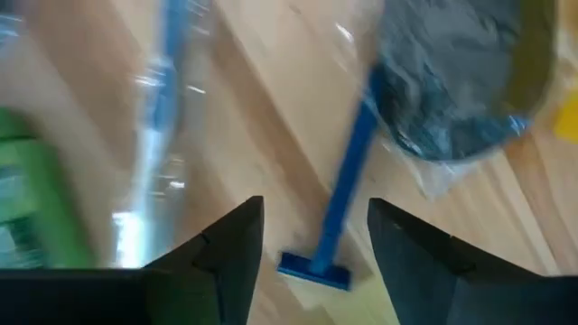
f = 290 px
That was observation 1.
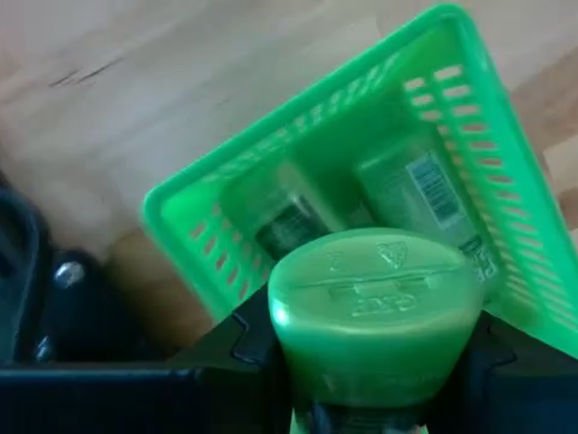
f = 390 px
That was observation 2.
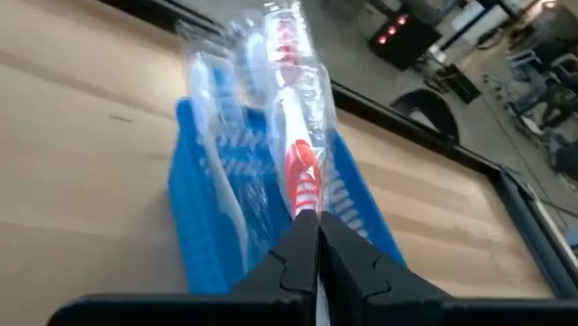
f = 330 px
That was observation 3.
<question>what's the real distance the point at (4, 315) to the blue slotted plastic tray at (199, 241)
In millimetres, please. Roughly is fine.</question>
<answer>Around 77 millimeters.</answer>
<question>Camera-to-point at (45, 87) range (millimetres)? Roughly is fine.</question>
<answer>Around 180 millimeters.</answer>
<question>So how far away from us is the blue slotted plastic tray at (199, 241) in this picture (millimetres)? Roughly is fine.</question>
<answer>Around 150 millimeters.</answer>
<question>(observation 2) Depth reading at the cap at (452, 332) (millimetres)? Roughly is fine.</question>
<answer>Around 59 millimeters.</answer>
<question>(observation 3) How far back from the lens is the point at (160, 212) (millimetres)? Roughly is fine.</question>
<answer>Around 182 millimeters.</answer>
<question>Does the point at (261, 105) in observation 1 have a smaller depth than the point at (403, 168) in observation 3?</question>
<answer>Yep.</answer>
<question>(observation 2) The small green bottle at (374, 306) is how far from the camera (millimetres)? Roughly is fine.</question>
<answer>Around 63 millimeters.</answer>
